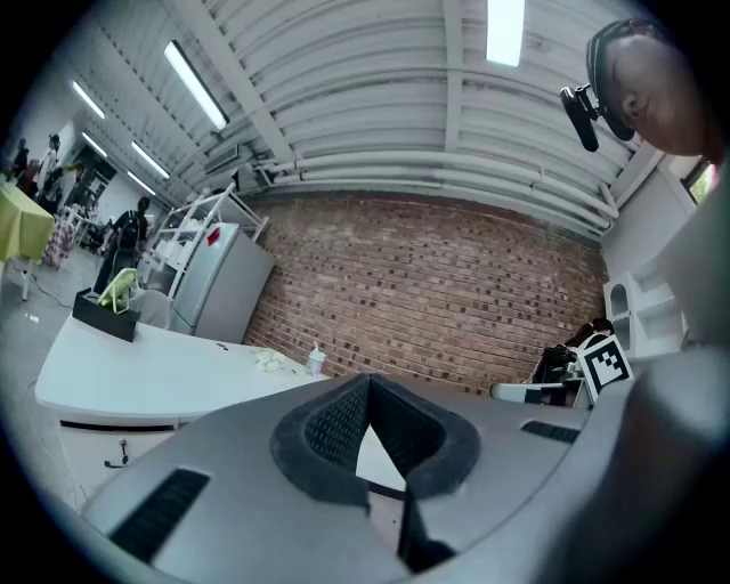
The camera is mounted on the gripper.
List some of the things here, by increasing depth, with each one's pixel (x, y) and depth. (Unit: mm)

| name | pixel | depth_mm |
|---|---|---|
| crumpled white cloth | [268, 359] | 758 |
| white plastic cup | [316, 359] | 968 |
| white refrigerator | [224, 280] | 1109 |

